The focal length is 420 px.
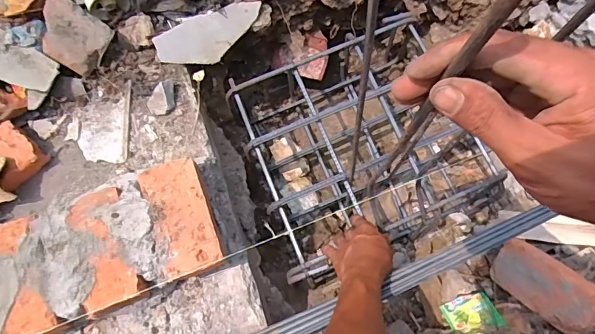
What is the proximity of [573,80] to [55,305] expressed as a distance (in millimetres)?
586

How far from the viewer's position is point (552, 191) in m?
0.206

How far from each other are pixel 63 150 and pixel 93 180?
75 millimetres

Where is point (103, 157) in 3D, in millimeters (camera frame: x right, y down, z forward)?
(-304, -16, 663)

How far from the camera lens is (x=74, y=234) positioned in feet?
1.825

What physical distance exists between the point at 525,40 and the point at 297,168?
0.726m

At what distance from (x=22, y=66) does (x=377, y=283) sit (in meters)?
0.609

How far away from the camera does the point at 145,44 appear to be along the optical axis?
0.703 meters

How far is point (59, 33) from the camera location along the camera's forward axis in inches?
25.00

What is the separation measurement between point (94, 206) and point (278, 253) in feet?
1.236

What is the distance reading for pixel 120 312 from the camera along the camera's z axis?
1.957 feet

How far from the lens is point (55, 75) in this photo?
647 millimetres

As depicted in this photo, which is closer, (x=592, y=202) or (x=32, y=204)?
(x=592, y=202)

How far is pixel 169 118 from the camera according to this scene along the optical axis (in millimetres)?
680

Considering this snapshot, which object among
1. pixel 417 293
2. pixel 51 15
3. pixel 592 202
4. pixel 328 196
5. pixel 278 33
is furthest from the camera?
pixel 328 196

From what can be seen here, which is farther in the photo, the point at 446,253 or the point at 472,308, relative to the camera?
the point at 472,308

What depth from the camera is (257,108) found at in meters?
0.942

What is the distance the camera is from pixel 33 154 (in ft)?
2.092

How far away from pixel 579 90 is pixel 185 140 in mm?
572

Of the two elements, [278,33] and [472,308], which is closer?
[472,308]

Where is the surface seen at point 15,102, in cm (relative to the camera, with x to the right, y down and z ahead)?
(-42.8, -9.8, 64.3)

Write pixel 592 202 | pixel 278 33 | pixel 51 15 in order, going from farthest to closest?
pixel 278 33 → pixel 51 15 → pixel 592 202

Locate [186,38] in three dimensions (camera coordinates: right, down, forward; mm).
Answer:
(-187, -218, 706)
